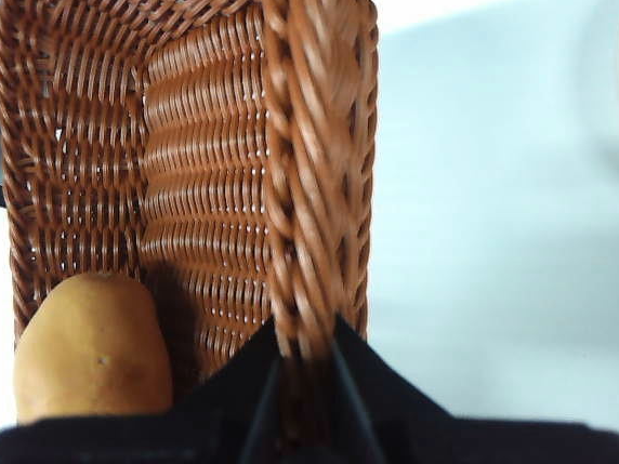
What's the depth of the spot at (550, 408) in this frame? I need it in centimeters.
26.6 centimeters

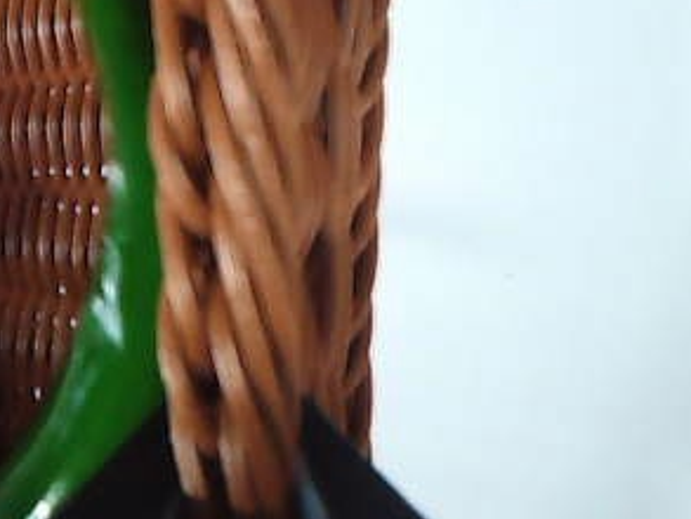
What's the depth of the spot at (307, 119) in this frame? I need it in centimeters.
10.8 centimeters

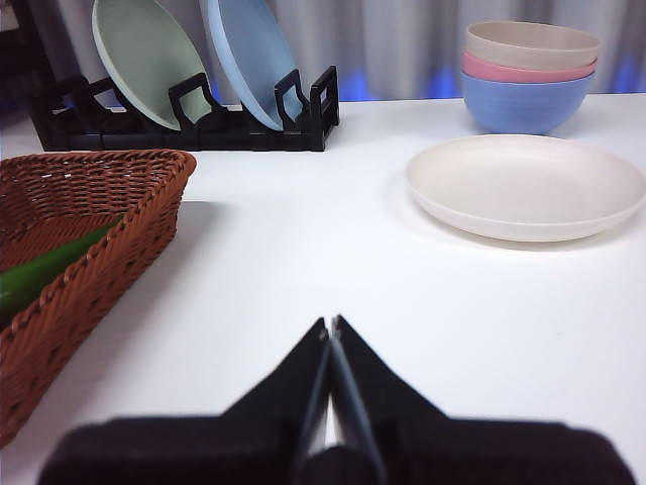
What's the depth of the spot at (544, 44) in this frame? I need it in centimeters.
58.0 centimeters

